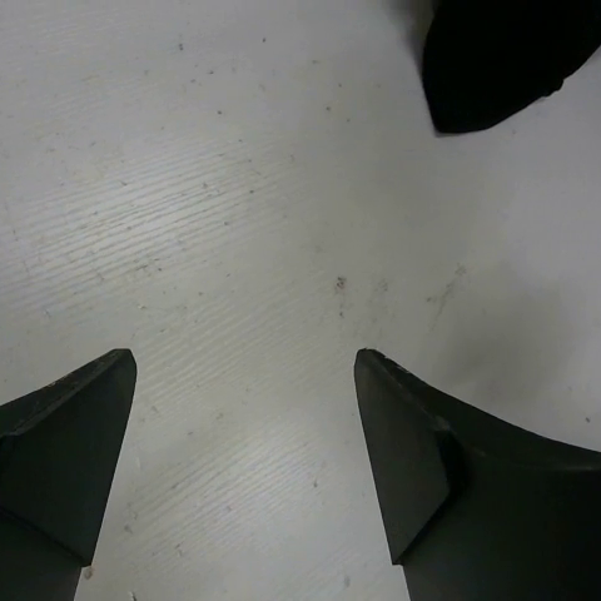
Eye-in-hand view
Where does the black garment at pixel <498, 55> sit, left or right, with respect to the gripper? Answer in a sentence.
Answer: Relative to the end effector, the black garment at pixel <498, 55> falls on the right.
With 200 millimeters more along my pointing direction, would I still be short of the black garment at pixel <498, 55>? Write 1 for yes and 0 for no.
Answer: 1
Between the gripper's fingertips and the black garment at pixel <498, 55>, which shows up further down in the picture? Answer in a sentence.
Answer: The gripper's fingertips are further down in the picture.
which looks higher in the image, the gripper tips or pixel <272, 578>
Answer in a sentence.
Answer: The gripper tips are higher in the image.
